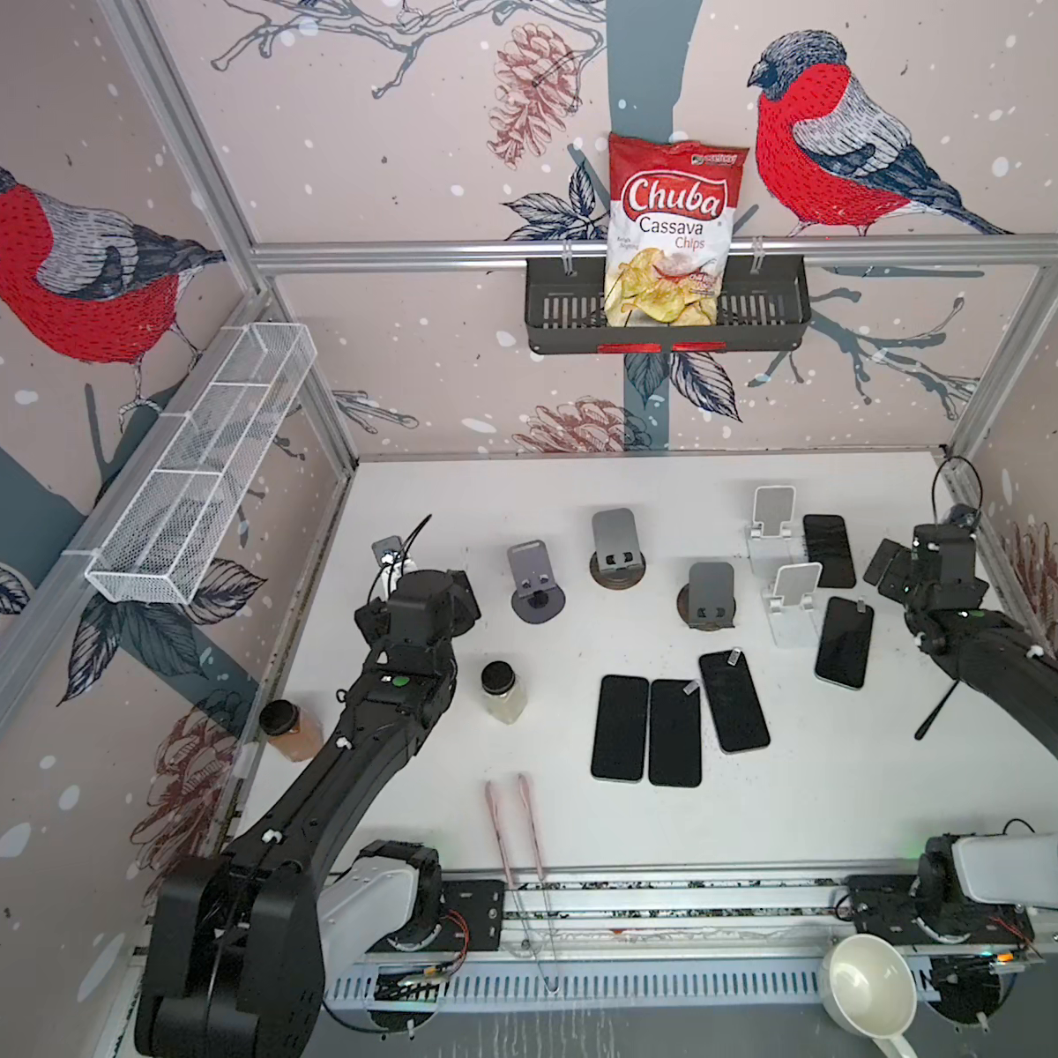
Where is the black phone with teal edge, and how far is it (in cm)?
(842, 658), 111.8 cm
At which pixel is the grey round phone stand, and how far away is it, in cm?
(540, 598), 102.0 cm
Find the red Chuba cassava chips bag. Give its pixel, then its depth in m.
(665, 263), 0.874 m
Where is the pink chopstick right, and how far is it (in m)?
(532, 830), 0.792 m
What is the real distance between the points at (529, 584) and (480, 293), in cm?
46.7
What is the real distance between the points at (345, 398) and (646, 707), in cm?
77.5
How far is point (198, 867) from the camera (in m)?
0.420
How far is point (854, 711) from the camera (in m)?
0.906
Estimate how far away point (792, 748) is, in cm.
87.3
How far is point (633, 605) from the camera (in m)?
1.028
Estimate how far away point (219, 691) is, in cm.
89.1
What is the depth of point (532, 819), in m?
0.805
